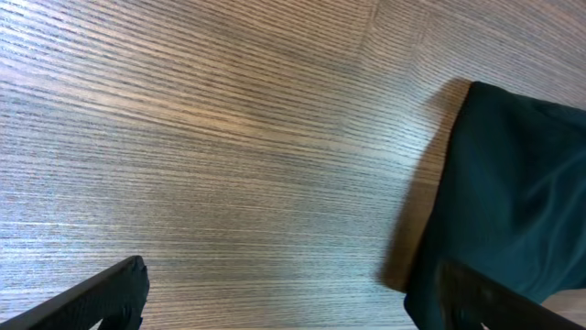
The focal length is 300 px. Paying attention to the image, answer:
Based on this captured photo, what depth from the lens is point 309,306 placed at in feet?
0.678

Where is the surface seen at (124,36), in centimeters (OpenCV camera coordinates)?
(-7.4, -5.6, 12.8)

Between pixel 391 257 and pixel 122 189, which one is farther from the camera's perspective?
pixel 391 257

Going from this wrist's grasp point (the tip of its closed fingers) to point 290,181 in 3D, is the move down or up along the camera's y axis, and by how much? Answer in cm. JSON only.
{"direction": "up", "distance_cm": 2.4}

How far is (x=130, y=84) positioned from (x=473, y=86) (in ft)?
0.683

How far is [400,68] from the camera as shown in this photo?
7.01 inches

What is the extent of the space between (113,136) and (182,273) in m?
0.084

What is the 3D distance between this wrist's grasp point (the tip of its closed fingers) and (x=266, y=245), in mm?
89

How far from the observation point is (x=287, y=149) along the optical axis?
168 millimetres

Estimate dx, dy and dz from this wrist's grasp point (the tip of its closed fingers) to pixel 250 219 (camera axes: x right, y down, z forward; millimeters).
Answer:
(-24, -3, 77)

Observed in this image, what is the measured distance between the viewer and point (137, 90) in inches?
5.33

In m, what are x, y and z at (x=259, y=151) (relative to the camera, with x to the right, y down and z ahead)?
(-0.019, -0.008, 0.163)

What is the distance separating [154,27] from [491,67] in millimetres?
210

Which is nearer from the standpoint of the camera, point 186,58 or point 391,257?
point 186,58

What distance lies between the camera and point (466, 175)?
0.213 metres

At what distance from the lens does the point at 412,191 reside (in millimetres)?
208

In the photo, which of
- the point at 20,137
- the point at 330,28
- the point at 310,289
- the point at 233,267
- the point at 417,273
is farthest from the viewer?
the point at 417,273

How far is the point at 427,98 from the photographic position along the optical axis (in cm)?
19.1

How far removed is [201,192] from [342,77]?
0.329 feet

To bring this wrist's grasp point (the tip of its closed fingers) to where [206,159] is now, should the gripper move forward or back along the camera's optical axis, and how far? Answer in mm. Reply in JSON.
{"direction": "forward", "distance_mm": 60}

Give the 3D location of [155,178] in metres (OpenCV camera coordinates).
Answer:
(-0.070, 0.006, 0.149)

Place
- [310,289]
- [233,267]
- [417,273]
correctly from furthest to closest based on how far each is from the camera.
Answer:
[417,273] > [310,289] > [233,267]

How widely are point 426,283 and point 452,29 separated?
0.180m

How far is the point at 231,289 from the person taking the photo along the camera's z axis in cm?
18.2

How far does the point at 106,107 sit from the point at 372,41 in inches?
5.52

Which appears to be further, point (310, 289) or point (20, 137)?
point (310, 289)

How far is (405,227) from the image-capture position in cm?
21.6
